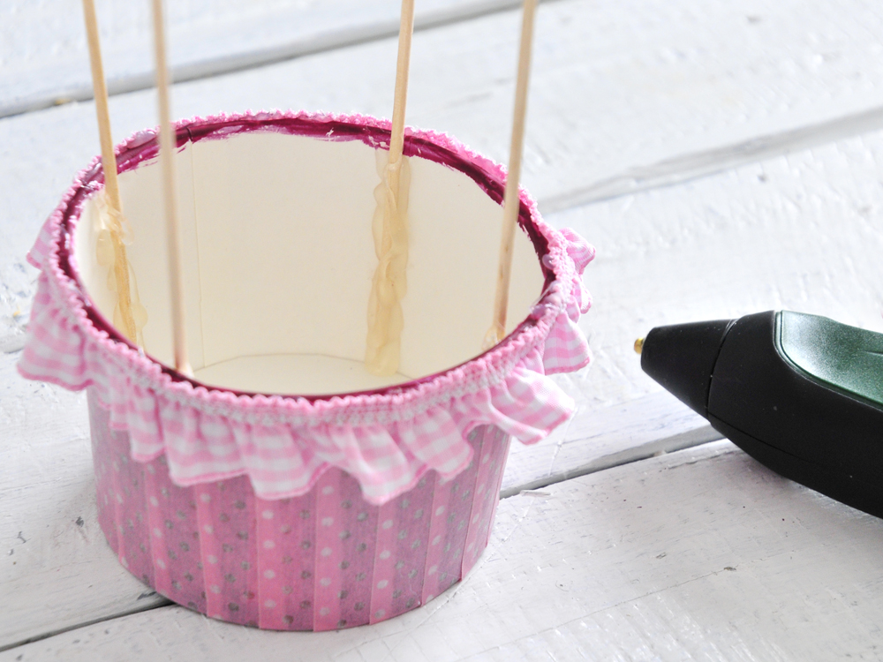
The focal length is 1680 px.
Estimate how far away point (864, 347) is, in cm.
37.6
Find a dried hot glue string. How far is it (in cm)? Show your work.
Pixel: (388, 267)
Edges: (382, 373), (395, 161)
Span in the image = √((395 - 382)² + (373 - 161)²) = 212 px
True span ≈ 5.1 cm
Distance from the camera = focal length · true span / span in the image = 1680 · 5.1 / 212 = 40.4 cm
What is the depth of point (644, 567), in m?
0.370
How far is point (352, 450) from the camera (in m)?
0.312
